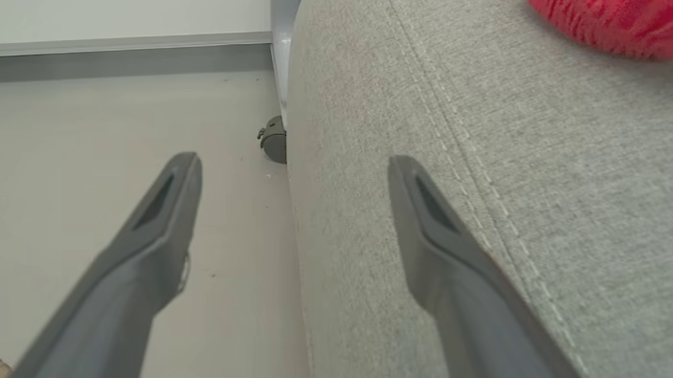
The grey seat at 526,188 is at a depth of 15.3 cm.
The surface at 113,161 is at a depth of 57.2 cm.
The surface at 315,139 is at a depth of 27.0 cm.
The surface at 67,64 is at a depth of 68.6 cm.
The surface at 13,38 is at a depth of 58.7 cm.
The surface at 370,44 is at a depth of 23.1 cm.
